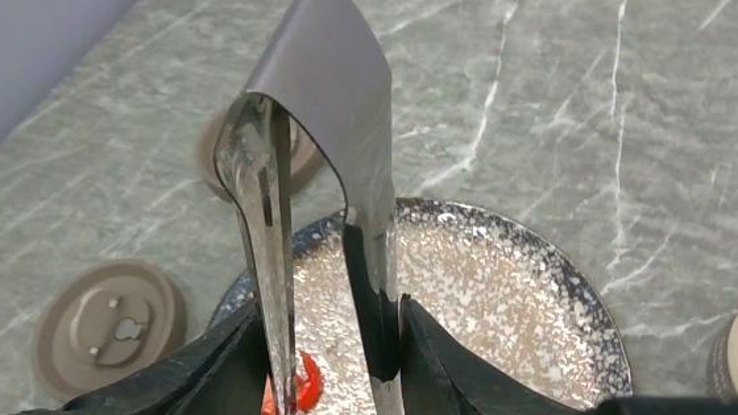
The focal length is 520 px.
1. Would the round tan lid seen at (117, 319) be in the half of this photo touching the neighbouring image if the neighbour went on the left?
yes
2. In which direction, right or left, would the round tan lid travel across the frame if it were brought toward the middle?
right
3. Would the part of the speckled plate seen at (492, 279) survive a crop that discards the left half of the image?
yes
